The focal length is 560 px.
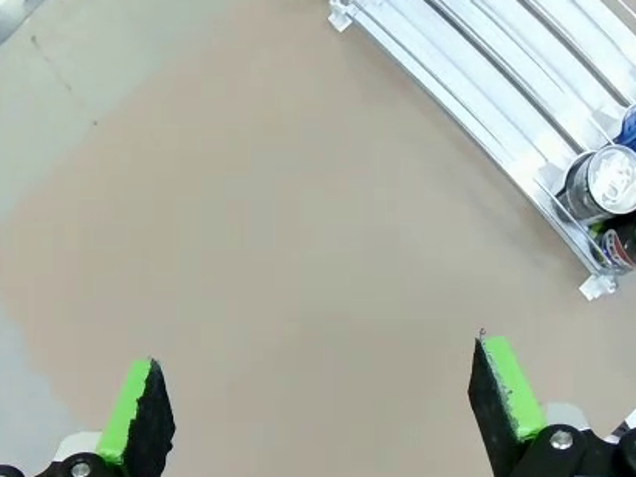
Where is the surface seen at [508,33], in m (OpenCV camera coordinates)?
(0.194, -0.202, 0.517)

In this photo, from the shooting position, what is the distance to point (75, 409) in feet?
1.822

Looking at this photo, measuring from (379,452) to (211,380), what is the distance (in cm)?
17.9

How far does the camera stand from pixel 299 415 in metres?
0.524

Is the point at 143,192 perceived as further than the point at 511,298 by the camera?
Yes

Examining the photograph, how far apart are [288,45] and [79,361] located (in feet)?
1.320

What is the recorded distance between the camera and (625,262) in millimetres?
413

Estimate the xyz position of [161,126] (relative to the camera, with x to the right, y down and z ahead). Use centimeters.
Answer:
(-16.3, -11.7, 56.3)

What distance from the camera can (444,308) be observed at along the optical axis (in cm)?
51.3

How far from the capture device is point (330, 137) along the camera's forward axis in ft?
1.765

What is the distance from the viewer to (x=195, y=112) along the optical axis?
0.559m

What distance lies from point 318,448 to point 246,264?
0.193m

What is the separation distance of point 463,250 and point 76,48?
149.5 centimetres

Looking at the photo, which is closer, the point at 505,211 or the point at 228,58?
the point at 505,211

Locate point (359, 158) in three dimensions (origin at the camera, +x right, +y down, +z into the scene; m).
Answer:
(0.040, -0.076, 0.533)

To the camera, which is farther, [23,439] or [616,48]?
[23,439]

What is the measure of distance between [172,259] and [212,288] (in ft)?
0.170

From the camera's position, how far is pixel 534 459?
9.9cm

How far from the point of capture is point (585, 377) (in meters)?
0.491

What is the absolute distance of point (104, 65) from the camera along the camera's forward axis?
1544 mm

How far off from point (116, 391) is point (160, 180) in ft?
0.745
